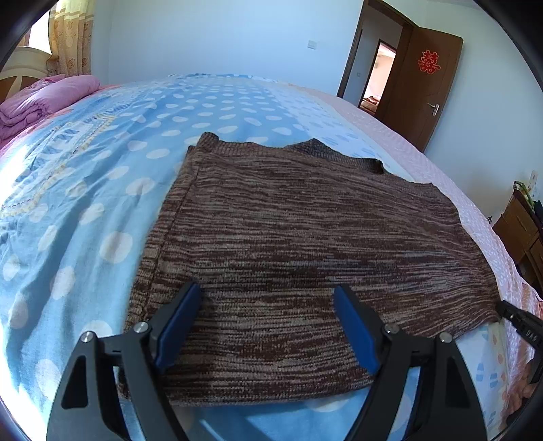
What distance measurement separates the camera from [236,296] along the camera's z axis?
11.8 cm

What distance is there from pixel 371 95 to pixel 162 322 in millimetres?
4880

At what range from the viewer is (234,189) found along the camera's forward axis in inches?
6.70

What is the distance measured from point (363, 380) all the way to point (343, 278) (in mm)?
70

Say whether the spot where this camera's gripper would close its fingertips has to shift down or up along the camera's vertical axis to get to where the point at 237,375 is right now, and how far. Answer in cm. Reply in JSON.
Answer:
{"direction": "down", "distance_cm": 3.8}

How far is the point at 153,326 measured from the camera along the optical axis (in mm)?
67

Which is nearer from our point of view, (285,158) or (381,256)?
(381,256)

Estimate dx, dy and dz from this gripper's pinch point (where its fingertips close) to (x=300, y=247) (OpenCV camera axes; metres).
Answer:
(0.024, -0.024, 0.008)

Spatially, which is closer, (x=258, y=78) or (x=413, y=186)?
(x=413, y=186)

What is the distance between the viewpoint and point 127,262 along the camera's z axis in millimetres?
123

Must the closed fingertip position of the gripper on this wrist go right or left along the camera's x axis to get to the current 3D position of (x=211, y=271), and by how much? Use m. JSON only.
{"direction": "left", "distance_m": 0.032}

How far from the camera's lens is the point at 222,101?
42.7cm

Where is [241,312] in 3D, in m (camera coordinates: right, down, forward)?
(-0.013, 0.046, 0.111)

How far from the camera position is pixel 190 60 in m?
1.381

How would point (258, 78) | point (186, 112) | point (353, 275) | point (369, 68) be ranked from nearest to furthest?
point (353, 275)
point (186, 112)
point (258, 78)
point (369, 68)

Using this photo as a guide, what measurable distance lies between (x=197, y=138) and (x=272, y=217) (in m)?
0.195

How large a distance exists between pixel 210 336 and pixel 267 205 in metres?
0.106

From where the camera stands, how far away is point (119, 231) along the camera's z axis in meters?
0.140

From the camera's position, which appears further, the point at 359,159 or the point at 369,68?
the point at 369,68

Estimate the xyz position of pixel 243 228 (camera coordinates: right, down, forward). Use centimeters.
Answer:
(-1.6, -0.2, 14.4)

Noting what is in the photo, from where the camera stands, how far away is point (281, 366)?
0.301 ft

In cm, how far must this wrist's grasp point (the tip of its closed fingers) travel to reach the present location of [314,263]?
3.5

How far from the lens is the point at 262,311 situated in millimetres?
113

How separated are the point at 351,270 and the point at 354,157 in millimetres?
235

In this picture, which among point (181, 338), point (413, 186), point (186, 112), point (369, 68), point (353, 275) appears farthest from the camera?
point (369, 68)

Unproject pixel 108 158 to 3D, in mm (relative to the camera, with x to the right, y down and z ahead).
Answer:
(-207, -96, 203)

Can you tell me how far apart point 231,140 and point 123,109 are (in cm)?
32.6
